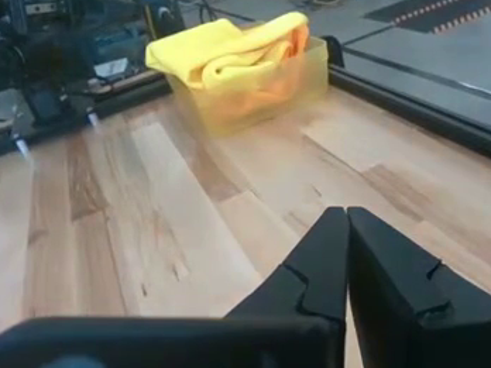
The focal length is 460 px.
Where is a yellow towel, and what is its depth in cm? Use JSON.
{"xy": [216, 55], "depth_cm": 57.3}
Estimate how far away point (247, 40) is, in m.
0.60
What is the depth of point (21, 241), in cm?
45.6
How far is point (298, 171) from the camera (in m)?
0.46
